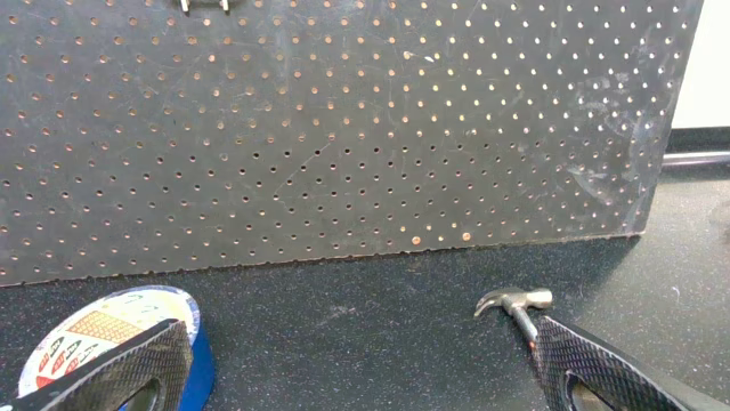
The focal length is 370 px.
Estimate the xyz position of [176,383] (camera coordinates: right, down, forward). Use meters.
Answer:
(-0.045, 0.042, 0.089)

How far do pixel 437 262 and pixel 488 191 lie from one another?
3.28 inches

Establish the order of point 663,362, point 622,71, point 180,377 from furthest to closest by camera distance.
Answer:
point 622,71 > point 663,362 > point 180,377

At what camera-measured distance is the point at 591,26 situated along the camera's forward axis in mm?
321

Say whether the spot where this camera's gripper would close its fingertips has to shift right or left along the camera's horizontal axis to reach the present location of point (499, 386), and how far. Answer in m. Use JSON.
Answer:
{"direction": "right", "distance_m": 0.091}

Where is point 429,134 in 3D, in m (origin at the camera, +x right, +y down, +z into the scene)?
(0.058, -0.065, 0.327)

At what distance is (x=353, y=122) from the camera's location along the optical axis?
314 mm

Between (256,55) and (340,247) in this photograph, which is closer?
(256,55)

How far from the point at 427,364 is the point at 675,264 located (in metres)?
0.286

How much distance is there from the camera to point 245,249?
0.341 m

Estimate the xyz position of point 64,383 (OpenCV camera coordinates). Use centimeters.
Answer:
(-5.3, 3.1, 6.5)

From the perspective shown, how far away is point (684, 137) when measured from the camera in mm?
577

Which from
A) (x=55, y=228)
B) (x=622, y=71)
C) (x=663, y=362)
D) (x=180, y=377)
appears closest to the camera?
(x=180, y=377)

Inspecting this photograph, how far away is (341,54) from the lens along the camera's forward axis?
0.964 ft

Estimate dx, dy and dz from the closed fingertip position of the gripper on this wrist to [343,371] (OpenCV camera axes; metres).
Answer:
(-0.013, 0.081, 0.156)

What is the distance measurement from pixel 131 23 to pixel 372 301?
0.278m

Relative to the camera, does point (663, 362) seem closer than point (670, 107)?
Yes

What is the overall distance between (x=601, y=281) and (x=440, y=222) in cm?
15.5

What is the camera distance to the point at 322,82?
299 millimetres

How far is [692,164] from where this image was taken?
22.94 inches

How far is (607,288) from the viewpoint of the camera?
0.332 meters

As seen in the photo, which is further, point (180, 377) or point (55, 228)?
point (55, 228)

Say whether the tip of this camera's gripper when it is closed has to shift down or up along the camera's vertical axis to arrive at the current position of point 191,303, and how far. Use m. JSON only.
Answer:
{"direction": "down", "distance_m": 0.031}

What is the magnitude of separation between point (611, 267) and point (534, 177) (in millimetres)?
114

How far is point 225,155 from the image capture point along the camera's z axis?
1.011 ft

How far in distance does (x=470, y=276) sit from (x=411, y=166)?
11.5 centimetres

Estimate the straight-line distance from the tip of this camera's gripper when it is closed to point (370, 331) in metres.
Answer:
0.197
